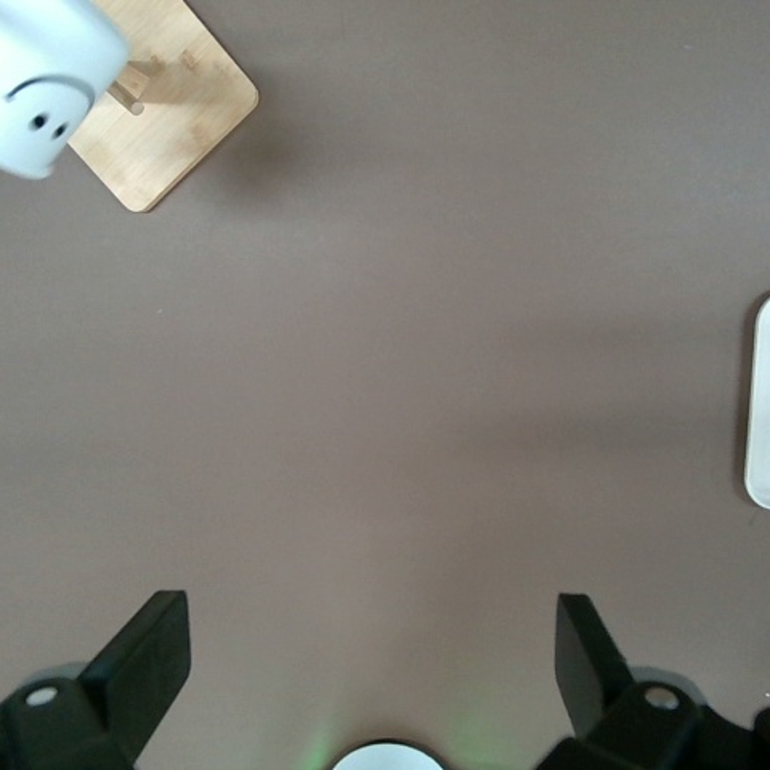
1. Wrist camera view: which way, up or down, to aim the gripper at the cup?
Up
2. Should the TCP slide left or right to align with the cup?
Left
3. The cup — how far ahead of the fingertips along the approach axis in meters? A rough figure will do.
0.14 m
